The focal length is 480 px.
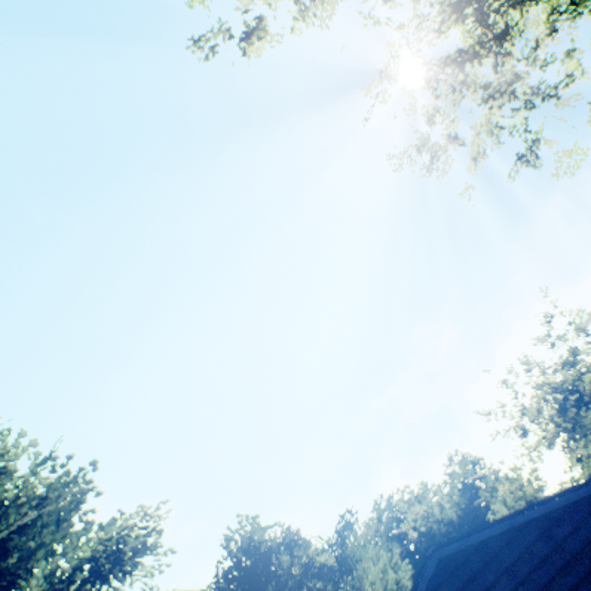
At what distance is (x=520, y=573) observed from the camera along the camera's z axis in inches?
306

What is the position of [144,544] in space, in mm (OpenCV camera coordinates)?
(-9353, 15867, 29583)

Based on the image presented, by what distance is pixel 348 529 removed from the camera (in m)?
51.9

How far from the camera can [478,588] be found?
7953mm

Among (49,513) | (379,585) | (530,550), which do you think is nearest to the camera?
(530,550)

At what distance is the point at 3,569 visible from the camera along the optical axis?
24.0 metres

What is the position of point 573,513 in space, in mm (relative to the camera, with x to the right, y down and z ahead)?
(5036, 3938, 7861)

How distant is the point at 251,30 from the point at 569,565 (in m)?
14.8

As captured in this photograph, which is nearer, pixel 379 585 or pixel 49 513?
pixel 49 513

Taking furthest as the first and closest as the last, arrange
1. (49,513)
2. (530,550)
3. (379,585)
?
(379,585), (49,513), (530,550)

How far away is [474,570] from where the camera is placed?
8.12m

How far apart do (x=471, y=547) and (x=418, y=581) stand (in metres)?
1.25

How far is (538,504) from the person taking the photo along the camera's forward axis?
770cm

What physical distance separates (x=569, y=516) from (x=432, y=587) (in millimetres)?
2831

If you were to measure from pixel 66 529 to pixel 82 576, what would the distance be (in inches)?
195

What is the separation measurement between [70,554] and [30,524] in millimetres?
4583

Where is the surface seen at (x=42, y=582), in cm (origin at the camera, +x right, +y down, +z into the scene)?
(-1379, 1598, 2608)

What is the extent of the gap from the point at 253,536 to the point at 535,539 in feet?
152

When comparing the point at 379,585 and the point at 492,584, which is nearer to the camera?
the point at 492,584

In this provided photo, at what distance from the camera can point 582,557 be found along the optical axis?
24.5 feet

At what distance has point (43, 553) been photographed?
26.0 meters

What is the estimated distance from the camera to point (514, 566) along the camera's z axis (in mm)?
7871
